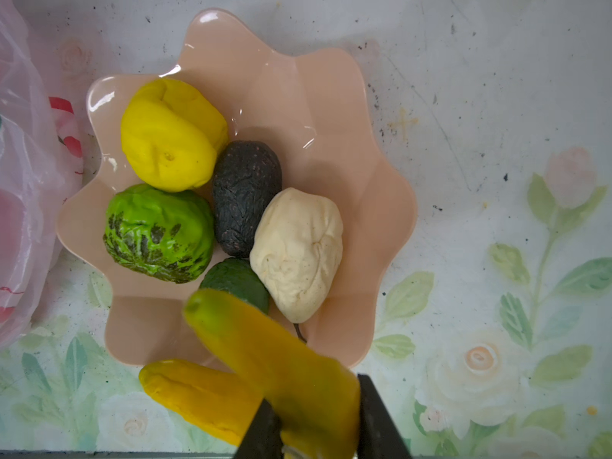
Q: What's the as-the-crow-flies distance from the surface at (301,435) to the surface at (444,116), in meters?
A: 0.236 meters
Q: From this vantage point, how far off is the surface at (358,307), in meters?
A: 0.181 meters
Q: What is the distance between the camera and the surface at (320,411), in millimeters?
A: 72 millimeters
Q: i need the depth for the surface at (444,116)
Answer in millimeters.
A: 215 millimeters
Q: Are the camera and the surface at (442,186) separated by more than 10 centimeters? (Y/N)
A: Y
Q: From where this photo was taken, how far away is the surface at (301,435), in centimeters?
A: 7.1 centimeters
